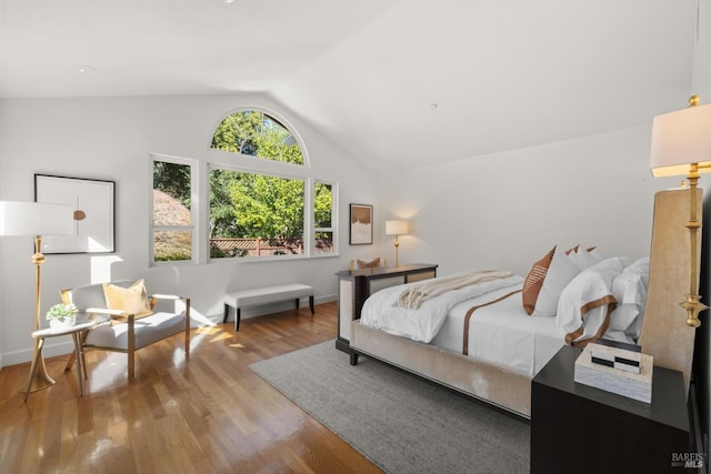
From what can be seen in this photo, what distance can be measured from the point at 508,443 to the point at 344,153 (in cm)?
495

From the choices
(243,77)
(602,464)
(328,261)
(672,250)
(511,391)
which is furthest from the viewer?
(328,261)

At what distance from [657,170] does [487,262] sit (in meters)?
3.68

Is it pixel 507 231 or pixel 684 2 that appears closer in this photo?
pixel 684 2

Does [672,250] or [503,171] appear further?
[503,171]

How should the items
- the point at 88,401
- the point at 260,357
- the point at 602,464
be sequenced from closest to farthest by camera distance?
the point at 602,464, the point at 88,401, the point at 260,357

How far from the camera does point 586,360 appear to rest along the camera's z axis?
4.14 feet

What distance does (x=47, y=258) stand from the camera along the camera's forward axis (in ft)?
9.96

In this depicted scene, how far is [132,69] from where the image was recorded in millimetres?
2848

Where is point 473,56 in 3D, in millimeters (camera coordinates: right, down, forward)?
(1201, -1837, 3184)

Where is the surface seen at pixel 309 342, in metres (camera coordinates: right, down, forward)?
(-0.52, 1.19, 3.54)

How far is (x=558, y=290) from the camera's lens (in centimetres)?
203

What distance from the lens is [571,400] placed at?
3.74ft

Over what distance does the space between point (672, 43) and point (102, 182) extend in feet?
17.8

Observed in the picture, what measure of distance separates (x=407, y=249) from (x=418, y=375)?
3.74 m

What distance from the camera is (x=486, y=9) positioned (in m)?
2.71

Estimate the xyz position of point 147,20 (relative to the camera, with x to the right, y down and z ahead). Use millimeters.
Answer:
(-1452, -1510, 2188)

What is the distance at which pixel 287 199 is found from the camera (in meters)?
5.14

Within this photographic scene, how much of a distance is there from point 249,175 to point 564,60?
402 centimetres

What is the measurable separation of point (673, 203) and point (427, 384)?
1870 mm

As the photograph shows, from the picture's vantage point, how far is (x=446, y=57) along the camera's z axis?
129 inches

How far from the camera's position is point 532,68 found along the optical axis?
3131 millimetres
